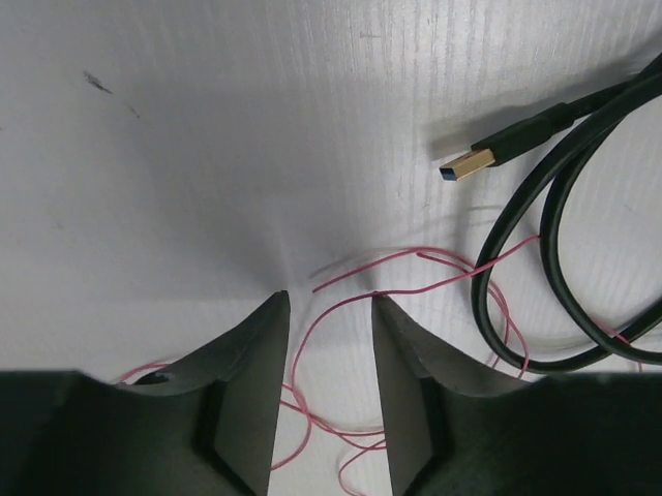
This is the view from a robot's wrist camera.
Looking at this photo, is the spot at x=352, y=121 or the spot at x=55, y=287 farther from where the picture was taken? The spot at x=55, y=287
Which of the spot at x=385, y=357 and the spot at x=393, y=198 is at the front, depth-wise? The spot at x=385, y=357
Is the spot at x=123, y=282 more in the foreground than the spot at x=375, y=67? No
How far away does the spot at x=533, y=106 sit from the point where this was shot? Roughly 12.0 centimeters
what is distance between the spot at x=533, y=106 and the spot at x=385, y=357 Roughly 8.6 centimeters
